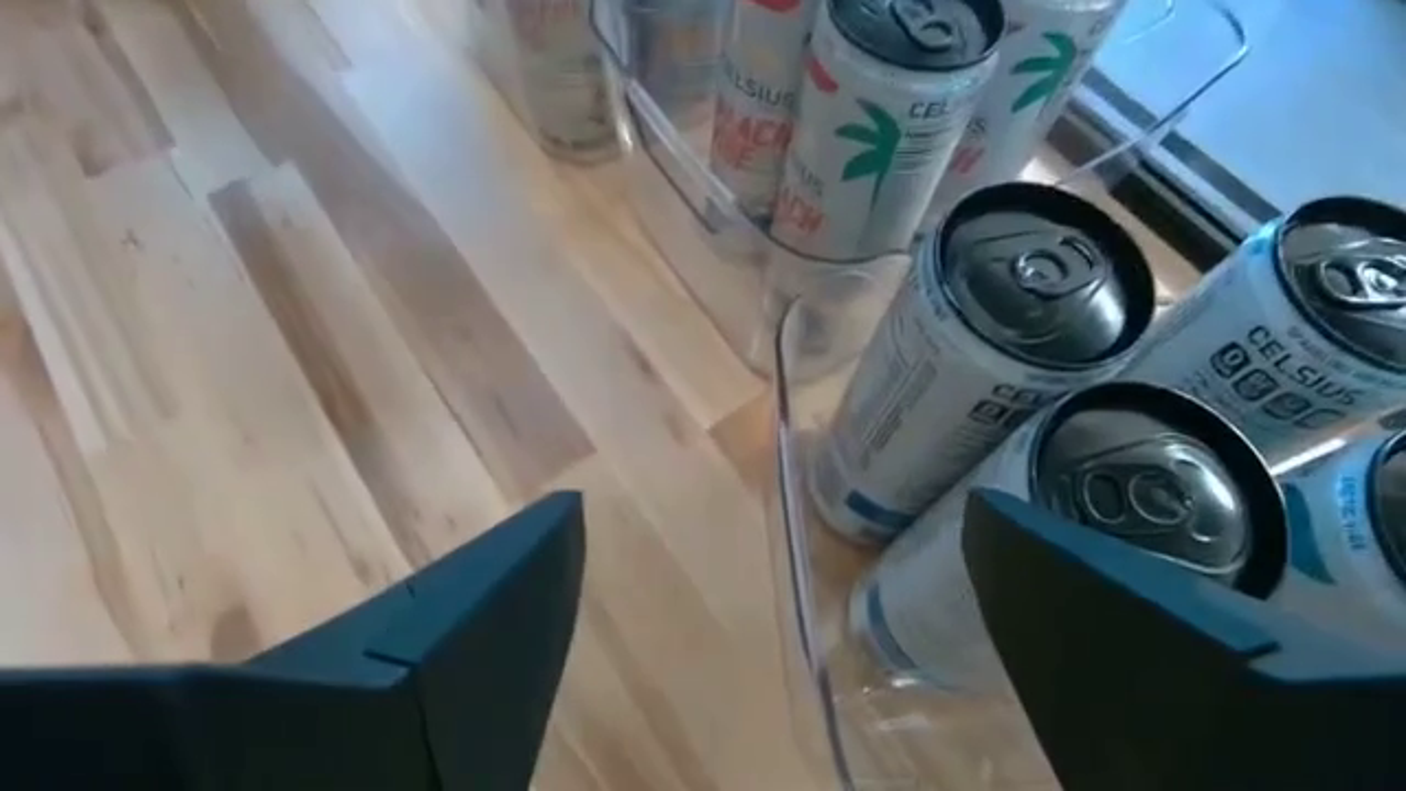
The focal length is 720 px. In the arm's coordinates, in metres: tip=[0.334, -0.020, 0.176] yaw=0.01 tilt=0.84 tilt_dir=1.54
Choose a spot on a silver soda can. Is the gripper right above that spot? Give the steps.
Silver soda can: at (1022, 80)
Going straight down, the gripper lands at: (721, 667)
Error right in the picture ≈ 0.092 m
Error up in the picture ≈ 0.163 m
Picture right, in the arm's axes = (cos(yaw), sin(yaw)) = (cos(0.01), sin(0.01)) = (1.000, 0.010)
Picture up, in the arm's axes = (-sin(yaw), cos(yaw)) = (-0.010, 1.000)
Move = error right × picture right + error up × picture up = 0.092 × (1.000, 0.010) + 0.163 × (-0.010, 1.000) = (0.090, 0.164) m
Goal = tip + move = (0.334, -0.020) + (0.090, 0.164) = (0.424, 0.144) m
Length of the move = √(0.090² + 0.164²) = 0.187 m
Lined up (within 0.02 m)? 0.187 ≥ 0.02, so no
